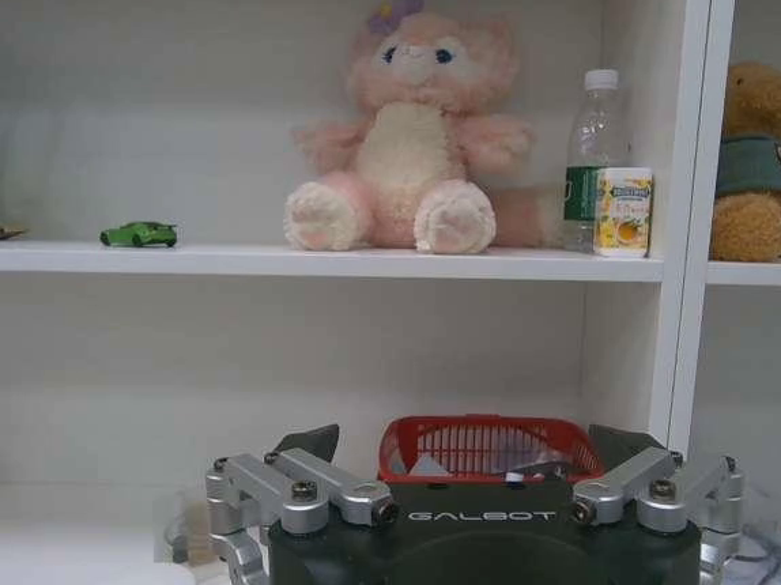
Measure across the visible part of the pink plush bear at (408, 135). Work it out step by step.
True size ≈ 21.3 cm
Edges: (329, 124), (527, 153)
Size in pixels = √((527 - 329)² + (153 - 124)²) = 200 px
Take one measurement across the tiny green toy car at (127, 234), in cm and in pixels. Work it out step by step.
True size ≈ 7.5 cm
Edges: (101, 234), (176, 234)
Size in pixels = 176 - 101 = 75 px
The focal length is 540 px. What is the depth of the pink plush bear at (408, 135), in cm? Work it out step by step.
Depth = focal length · true size / size in pixels = 540 · 21.3 / 200 = 57.5 cm
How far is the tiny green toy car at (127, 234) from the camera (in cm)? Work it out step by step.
Depth = focal length · true size / size in pixels = 540 · 7.5 / 75 = 54.0 cm
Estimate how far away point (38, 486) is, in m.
0.750
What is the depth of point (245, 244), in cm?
64.2
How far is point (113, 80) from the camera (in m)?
0.661
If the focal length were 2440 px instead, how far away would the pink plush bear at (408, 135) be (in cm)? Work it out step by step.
Depth = focal length · true size / size in pixels = 2440 · 21.3 / 200 = 259.9 cm
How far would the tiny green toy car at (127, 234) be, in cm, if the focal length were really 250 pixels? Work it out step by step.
Depth = focal length · true size / size in pixels = 250 · 7.5 / 75 = 25.0 cm
